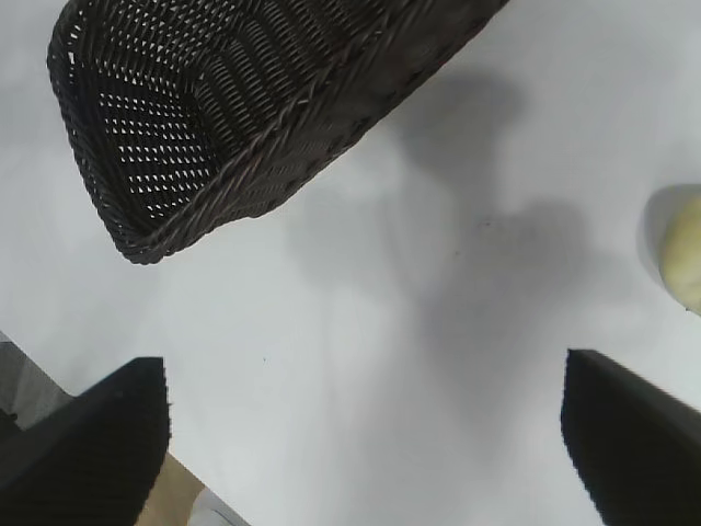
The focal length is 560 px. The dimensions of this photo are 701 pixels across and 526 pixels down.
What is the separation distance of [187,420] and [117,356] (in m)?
0.085

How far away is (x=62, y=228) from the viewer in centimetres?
48.2

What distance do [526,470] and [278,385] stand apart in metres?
0.156

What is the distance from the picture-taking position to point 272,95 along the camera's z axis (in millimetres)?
356

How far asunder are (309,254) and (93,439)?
0.844ft

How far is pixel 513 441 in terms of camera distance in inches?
11.31

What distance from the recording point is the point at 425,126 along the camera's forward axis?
0.310 metres

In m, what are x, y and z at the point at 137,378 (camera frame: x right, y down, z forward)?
(-0.041, 0.024, 0.107)

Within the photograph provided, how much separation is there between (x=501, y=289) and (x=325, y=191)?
12.1cm

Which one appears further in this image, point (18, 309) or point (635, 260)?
point (18, 309)

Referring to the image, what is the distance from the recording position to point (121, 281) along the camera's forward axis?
44.2 centimetres

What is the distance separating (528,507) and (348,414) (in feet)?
0.355

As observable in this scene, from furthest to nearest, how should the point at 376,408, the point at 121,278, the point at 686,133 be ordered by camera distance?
the point at 121,278 > the point at 376,408 > the point at 686,133

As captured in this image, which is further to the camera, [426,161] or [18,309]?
[18,309]

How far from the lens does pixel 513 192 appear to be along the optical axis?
28.5cm

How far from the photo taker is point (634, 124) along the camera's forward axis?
0.259 m

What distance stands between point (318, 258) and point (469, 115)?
0.400 ft

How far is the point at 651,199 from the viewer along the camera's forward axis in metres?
0.255

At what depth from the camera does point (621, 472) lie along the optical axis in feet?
0.321

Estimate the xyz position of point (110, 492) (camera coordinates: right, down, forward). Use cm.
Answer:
(-4.2, 4.2, 9.8)

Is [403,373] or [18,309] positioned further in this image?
[18,309]

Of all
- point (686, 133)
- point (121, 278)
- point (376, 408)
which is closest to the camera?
point (686, 133)

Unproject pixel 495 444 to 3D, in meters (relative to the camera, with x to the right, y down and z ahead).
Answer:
(0.073, 0.099, 0.292)
